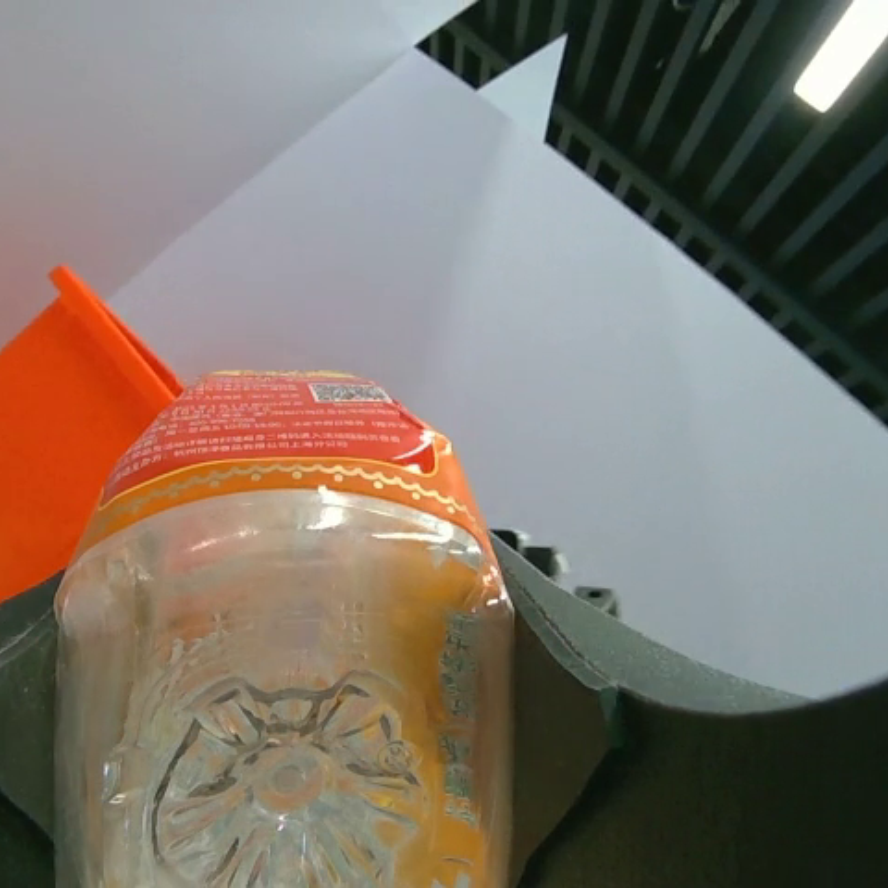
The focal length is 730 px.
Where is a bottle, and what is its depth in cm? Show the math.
Location: (283, 605)
Edge pixels: (61, 630), (511, 630)
Span in the image = 511 − 61 = 450 px
Physical span ≈ 6.2 cm
Distance from the camera = focal length × physical span / span in the image = 730 × 6.2 / 450 = 10.1 cm
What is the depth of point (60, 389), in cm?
63.4
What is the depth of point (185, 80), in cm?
79.8
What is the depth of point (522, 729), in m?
0.100
